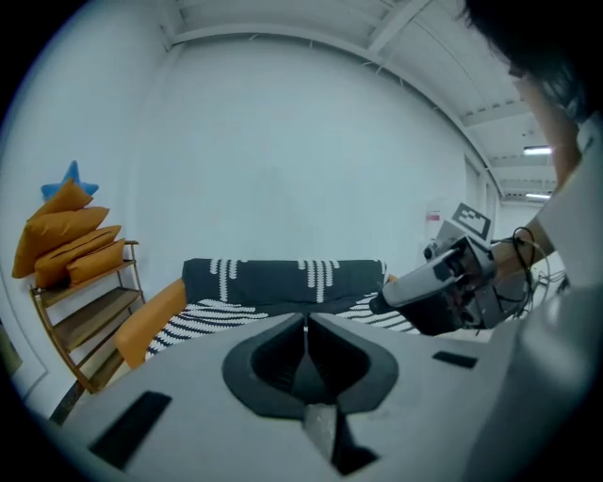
From the viewpoint, the point at (x=388, y=155) is farther than the point at (x=393, y=324) by approximately 37.2 centimeters.
The point at (x=345, y=299) lies at roughly 100.3 centimeters from the camera.
Looking at the point at (x=244, y=125) and the point at (x=393, y=158), the camera sits closer to the point at (x=244, y=125).
The point at (x=390, y=122) sits 102.1 centimeters from the camera.
